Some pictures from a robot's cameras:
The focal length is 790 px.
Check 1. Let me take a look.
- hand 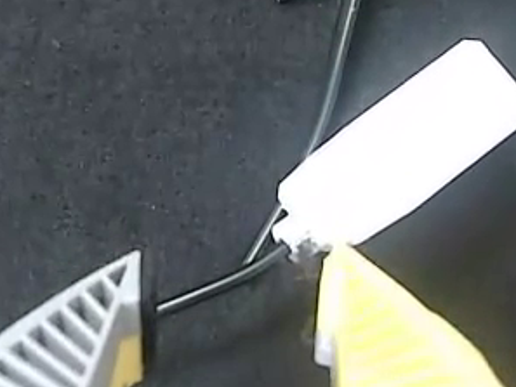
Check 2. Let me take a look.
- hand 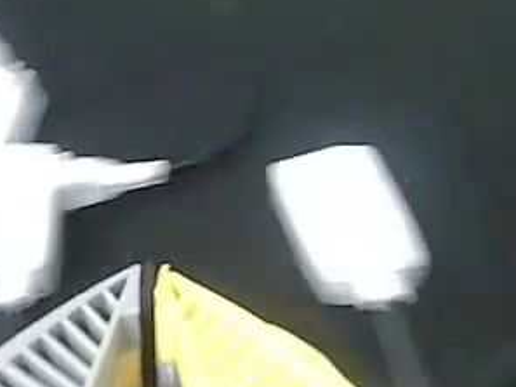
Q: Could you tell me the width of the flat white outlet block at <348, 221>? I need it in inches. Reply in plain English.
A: The flat white outlet block at <348, 221>: about 1.7in.
